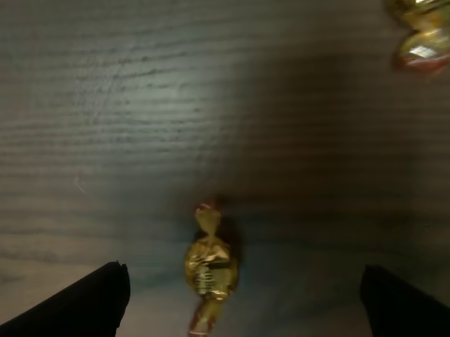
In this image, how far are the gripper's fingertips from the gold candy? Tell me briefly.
2.2 cm away.
